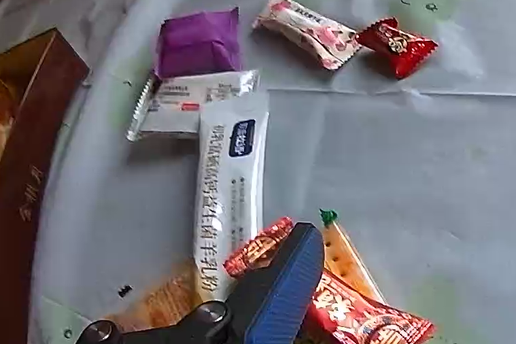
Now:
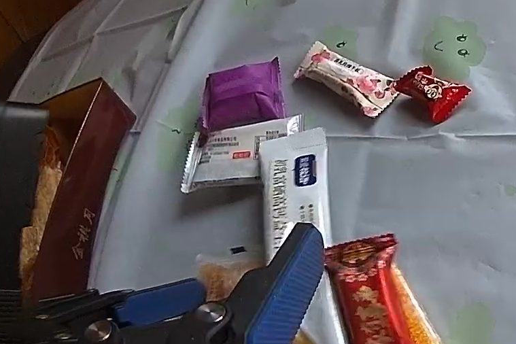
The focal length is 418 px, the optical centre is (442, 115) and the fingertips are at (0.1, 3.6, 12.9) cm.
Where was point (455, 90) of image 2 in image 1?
[421, 45]
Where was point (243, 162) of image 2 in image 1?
[191, 114]
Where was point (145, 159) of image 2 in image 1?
[94, 112]
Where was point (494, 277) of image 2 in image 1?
[459, 248]
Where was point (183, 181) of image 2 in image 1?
[130, 128]
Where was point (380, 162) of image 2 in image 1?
[338, 119]
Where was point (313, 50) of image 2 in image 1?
[274, 0]
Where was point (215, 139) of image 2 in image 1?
[166, 87]
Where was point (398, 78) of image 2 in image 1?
[361, 30]
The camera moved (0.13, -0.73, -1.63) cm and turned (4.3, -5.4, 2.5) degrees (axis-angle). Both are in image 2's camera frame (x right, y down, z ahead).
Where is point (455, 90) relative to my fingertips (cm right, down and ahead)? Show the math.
In image 1: (421, 45)
Lens distortion: too large to triangulate
Depth ≈ 25.8 cm
Right of the camera = (x − centre x) × depth / focal length = (455 − 442) × 25.8 / 418 = 0.8 cm
Down from the camera = (y − centre y) × depth / focal length = (90 − 115) × 25.8 / 418 = -1.5 cm
From the fingertips = (right, down, depth) − fingertips = (0.8, -1.5, 25.8) − (0.1, 3.6, 12.9) = (0.7, -5.1, 12.9) cm
Would the fingertips close on that exact spot? no
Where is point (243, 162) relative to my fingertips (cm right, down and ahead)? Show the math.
In image 1: (191, 114)
Lens distortion: too large to triangulate
Depth ≈ 24.7 cm
Right of the camera ≈ -12.9 cm
Down from the camera ≈ 3.0 cm
From the fingertips = (right, down, depth) − fingertips = (-12.9, 3.0, 24.7) − (0.1, 3.6, 12.9) = (-13.0, -0.6, 11.8) cm
Would the fingertips close on that exact spot? no
